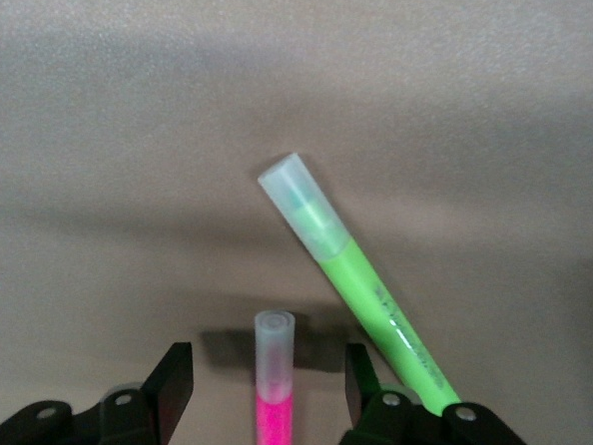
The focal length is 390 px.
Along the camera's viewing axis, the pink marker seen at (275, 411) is six inches out.
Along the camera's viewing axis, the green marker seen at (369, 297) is six inches out.
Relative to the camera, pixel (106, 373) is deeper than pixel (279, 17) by two inches.
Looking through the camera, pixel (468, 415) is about four inches away.
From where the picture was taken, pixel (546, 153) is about five inches away.
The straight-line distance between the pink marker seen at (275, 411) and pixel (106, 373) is three inches.
